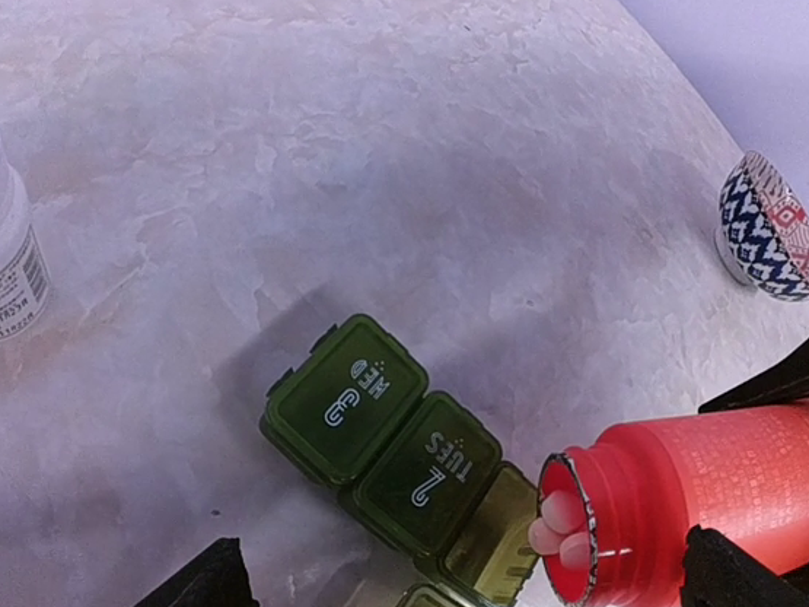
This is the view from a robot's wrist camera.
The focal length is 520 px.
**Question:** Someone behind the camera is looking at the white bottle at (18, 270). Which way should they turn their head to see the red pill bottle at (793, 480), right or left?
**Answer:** Right.

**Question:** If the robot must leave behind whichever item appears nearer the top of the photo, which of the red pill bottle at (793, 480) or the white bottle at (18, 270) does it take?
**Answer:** The red pill bottle.

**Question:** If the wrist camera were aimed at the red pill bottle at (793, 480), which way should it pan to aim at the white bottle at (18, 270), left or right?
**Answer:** Left.

